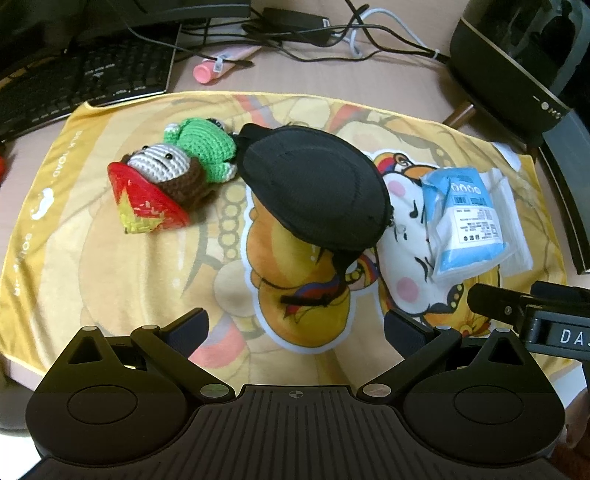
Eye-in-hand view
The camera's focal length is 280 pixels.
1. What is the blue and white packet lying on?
the cartoon-printed cloth
2. Distance, the point at x=148, y=204 to the point at x=312, y=184 (cm)?
12.4 cm
3. What depth does the camera see point x=76, y=119 at (cm)?
24.1 cm
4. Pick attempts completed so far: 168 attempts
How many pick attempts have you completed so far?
168 attempts
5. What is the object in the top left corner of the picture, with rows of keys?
a black keyboard
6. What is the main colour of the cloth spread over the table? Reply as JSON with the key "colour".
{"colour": "yellow"}
7. Tell me if the pink tube at x=220, y=65 is farther away than the point at x=148, y=204. Yes or no?
yes
